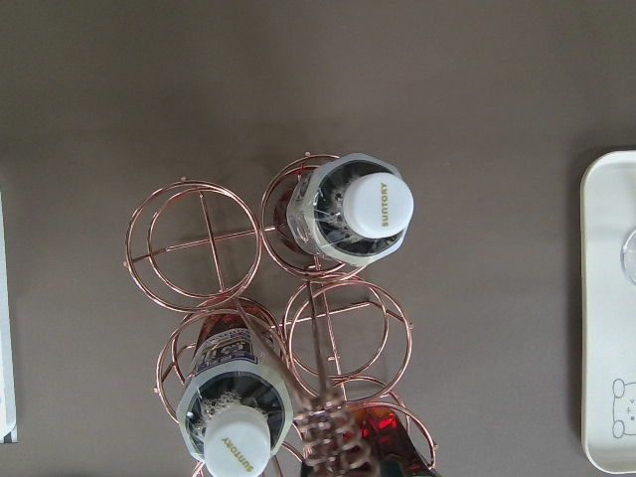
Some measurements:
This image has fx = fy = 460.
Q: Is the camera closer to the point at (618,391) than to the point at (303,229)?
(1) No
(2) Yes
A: 1
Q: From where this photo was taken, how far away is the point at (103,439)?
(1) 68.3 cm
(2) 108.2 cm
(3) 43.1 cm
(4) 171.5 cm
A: 3
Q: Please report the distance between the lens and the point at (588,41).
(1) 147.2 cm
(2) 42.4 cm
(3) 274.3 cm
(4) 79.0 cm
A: 2
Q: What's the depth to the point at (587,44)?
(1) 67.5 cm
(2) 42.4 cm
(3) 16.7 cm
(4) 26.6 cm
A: 2
